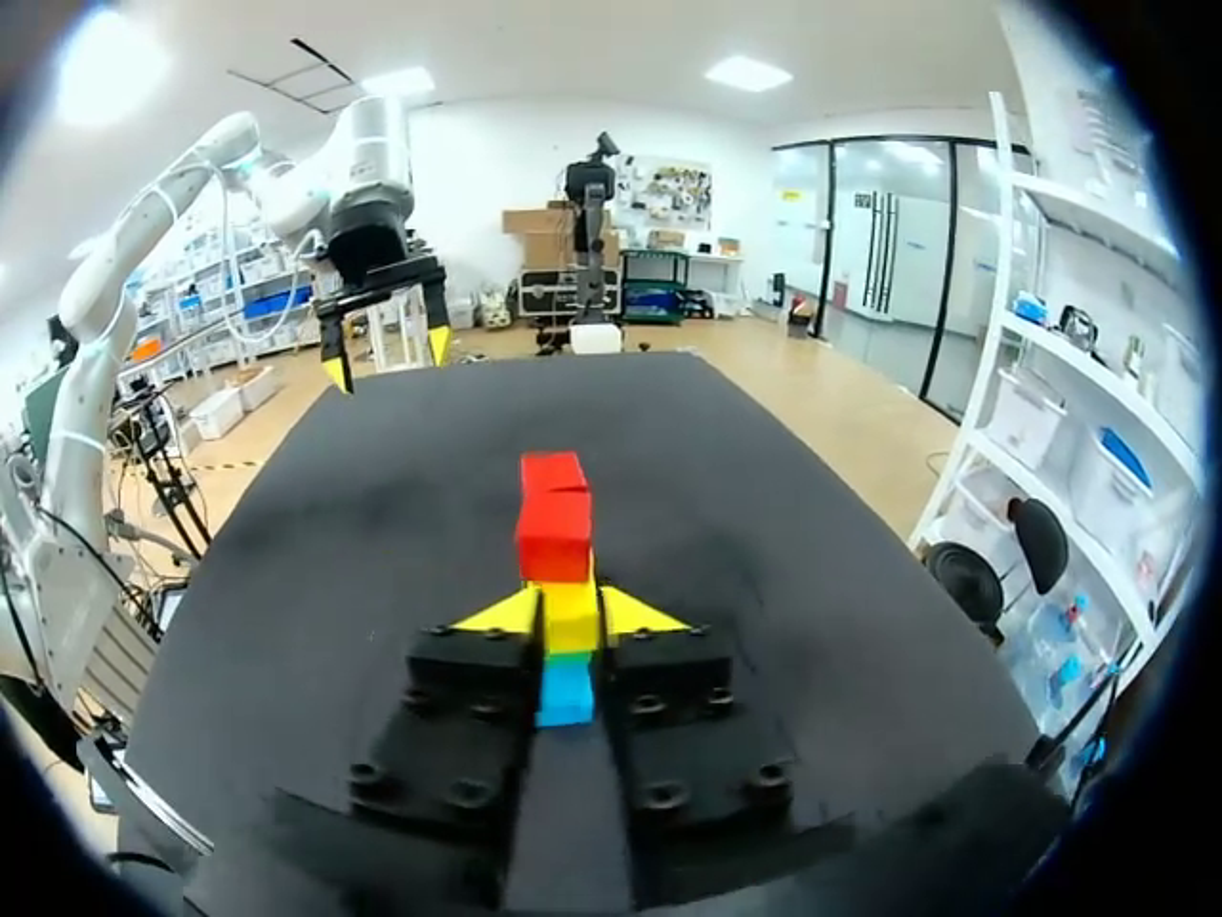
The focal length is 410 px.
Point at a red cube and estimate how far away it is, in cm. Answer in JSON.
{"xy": [554, 535], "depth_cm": 15.7}
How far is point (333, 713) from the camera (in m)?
0.169
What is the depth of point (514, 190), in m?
3.511
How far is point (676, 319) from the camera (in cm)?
398.5
